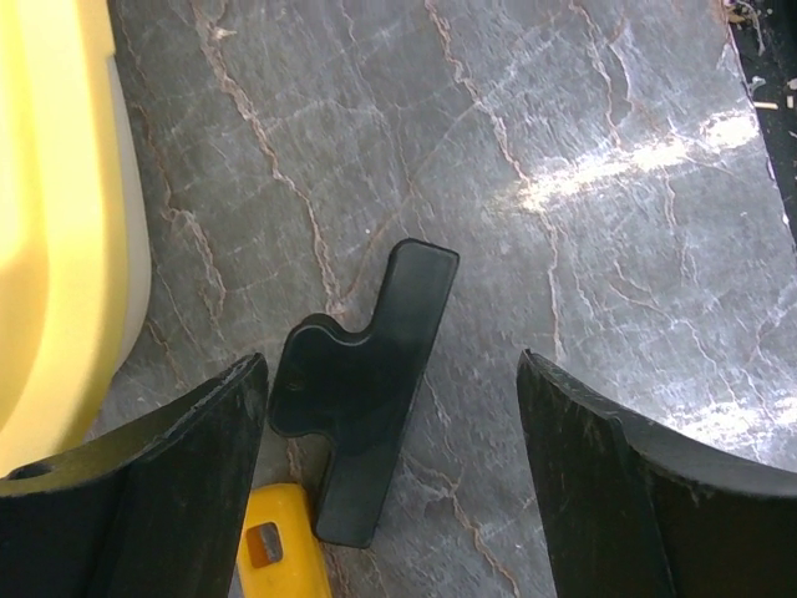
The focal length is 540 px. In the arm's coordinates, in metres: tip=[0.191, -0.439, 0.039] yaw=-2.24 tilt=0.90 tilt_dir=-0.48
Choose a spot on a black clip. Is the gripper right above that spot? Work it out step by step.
Black clip: pixel (349, 373)
Where the gripper would land: (407, 360)
Gap right in the picture: about -0.018 m
Gap up in the picture: about -0.004 m
Picture right, in the arm's axes = (cos(yaw), sin(yaw)) = (cos(-2.24), sin(-2.24)) = (-0.620, -0.784)
Picture up, in the arm's axes = (-sin(yaw), cos(yaw)) = (0.784, -0.620)
Move = gap right * picture right + gap up * picture up = -0.018 * (-0.620, -0.784) + (-0.004) * (0.784, -0.620) = (0.008, 0.017) m
Target = tip + move = (0.191, -0.439) + (0.008, 0.017) = (0.199, -0.422) m
Distance to move = sqrt(0.008^2 + 0.017^2) = 0.019 m
Lined up (within 0.02 m)? 0.019 < 0.02, so yes
